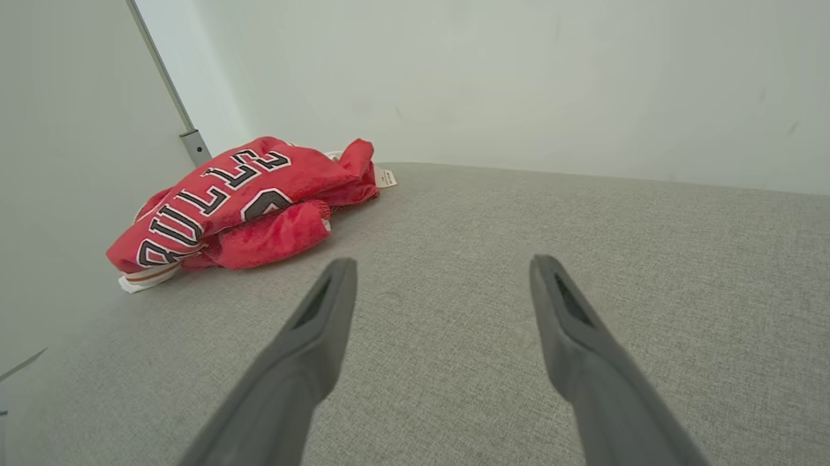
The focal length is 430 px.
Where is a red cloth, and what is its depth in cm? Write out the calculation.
Pixel: (240, 217)
Edge pixels: (114, 264), (371, 156)
Size in the image = √((371 - 114)² + (264 - 156)²) = 279 px
Actual size ≈ 26.1 cm
Depth = focal length · actual size / size in the image = 430 · 26.1 / 279 = 40.2 cm
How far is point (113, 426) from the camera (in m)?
0.288
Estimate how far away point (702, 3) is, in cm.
45.6
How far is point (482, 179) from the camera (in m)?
0.479
